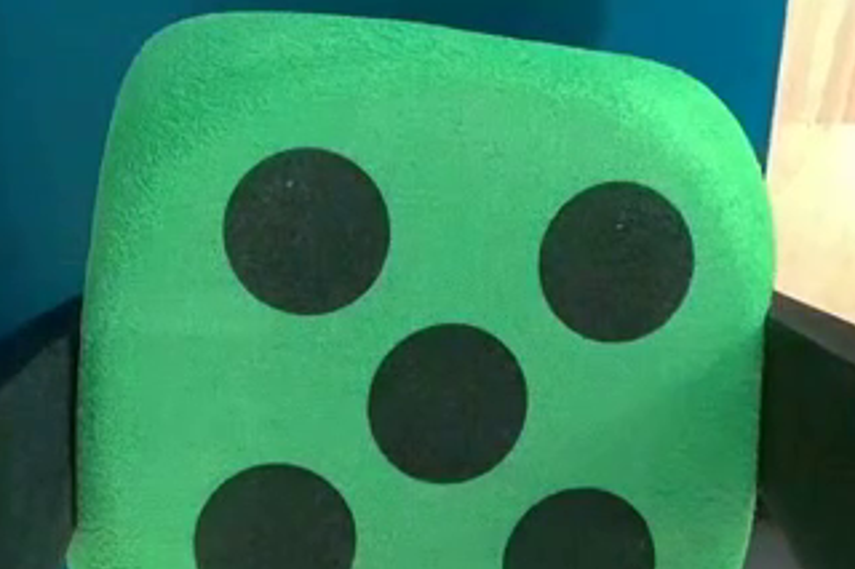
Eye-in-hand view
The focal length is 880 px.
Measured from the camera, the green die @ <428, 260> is 9.1 cm away.
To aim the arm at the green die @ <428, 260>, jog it 0.2 cm left and 1.7 cm up.
